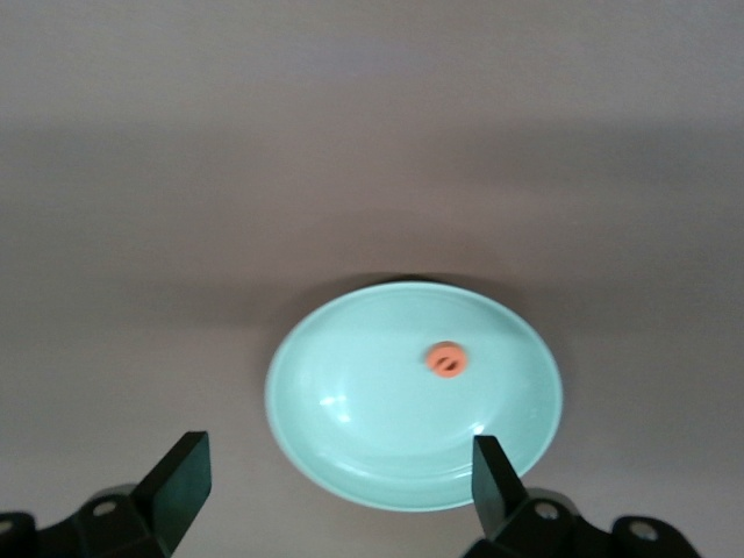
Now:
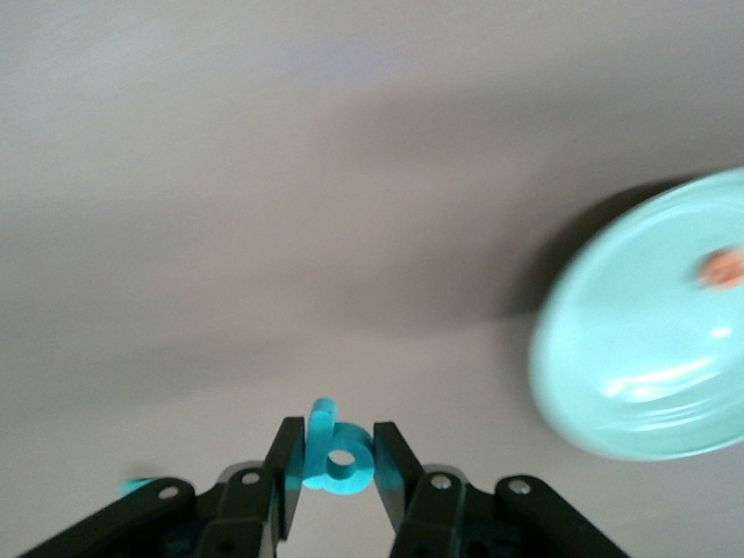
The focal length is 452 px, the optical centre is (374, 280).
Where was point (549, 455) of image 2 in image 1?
[302, 481]
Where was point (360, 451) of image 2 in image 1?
moved
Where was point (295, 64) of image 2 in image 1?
[79, 111]
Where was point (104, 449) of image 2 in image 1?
out of view
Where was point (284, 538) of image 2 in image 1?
on the gripper
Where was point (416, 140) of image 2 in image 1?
[180, 194]
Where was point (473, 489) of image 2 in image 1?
on the gripper
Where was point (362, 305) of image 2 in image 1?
[135, 316]
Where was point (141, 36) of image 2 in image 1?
out of view
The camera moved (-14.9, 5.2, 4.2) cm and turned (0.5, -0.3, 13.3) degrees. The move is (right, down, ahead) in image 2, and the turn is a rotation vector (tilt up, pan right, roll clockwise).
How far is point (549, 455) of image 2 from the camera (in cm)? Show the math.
In image 1: (302, 481)
Lens distortion: small
Without the rotation = (302, 481) rotated by (-0.5, 0.3, -13.3) degrees = (353, 497)
Shift in x = 353 − 549 = -196 px
Pixels from centre = 353 − 374 = -21 px
Depth = (focal length × move right − pixels from centre × move ahead) / shift = (452 × (-14.9) − (-21) × 4.2) / (-196) = (-6734.8 − (-88.2)) / (-196) = -6646.6 / (-196) = 33.9 cm
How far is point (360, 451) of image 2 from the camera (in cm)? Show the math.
In image 1: it moved, so can't triangulate
Estimated depth ≈ 14.7 cm
